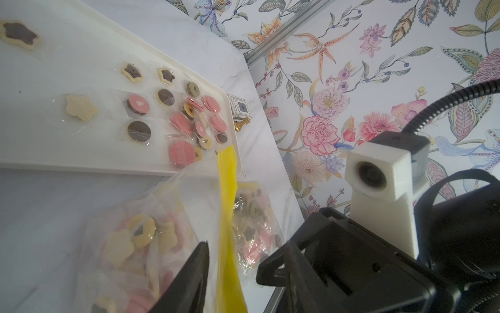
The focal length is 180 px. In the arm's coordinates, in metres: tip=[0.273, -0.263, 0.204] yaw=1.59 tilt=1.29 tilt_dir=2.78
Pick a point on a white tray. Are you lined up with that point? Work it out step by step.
White tray: at (86, 44)
Spot straight below the gripper: (112, 270)
Gap right in the image ≈ -0.134 m
Gap up in the image ≈ 0.241 m
Image right, in the arm's axes = (cos(yaw), sin(yaw)) = (cos(1.59), sin(1.59)) = (-0.019, 1.000)
Image up, in the arm's axes = (-sin(yaw), cos(yaw)) = (-1.000, -0.019)
Move = gap right × image right + gap up × image up = -0.134 × (-0.019, 1.000) + 0.241 × (-1.000, -0.019) = (-0.238, -0.139) m
Target = tip + move = (0.273, -0.263) + (-0.238, -0.139) = (0.035, -0.402) m
Length of the move = √((-0.238)² + (-0.139)²) = 0.276 m
Lined up (within 0.02 m)? 0.276 ≥ 0.02, so no
